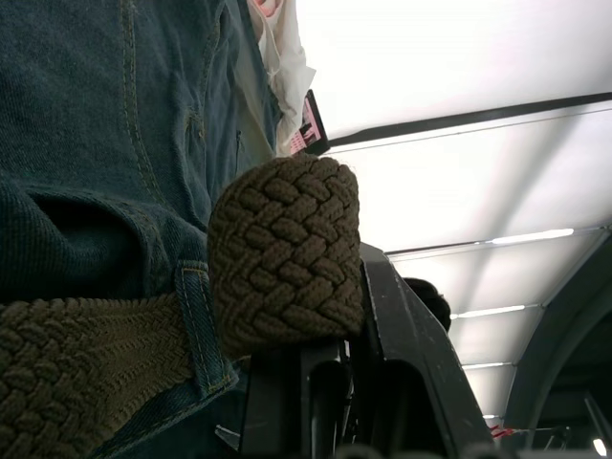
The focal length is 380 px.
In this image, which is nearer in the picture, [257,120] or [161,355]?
[161,355]

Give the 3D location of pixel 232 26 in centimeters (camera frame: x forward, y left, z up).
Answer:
(33.8, 6.3, 18.3)

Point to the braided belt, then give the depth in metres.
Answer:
(287, 249), 0.066 metres

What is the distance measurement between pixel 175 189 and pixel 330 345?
16.4cm

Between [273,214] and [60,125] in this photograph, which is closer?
[273,214]

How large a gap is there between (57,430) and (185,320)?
5.4 cm

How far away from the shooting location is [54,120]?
0.424 feet

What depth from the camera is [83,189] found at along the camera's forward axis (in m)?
0.132

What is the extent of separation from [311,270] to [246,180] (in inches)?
0.84

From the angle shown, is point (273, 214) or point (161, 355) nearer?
point (273, 214)

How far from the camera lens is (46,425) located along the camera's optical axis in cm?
7.2

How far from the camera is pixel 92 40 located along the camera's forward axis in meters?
0.156

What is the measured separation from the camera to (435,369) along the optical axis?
0.061 meters

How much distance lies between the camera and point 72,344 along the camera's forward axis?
0.084 m

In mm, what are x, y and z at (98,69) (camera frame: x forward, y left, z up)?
(159, 87, 68)

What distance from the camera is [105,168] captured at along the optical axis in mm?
152

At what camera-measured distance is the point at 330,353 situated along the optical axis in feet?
0.203

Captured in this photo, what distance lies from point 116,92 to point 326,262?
0.151 meters
